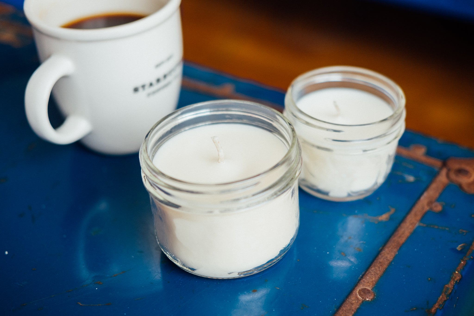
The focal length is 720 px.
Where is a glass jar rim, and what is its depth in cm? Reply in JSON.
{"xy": [204, 186], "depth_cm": 32.9}
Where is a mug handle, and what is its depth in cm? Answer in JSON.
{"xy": [42, 98], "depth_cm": 38.3}
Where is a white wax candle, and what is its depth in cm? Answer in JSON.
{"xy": [224, 228], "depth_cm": 34.0}
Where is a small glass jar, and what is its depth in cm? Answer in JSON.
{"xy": [224, 208], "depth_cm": 33.5}
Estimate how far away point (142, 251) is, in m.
0.387
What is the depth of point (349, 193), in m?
0.405
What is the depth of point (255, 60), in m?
0.573
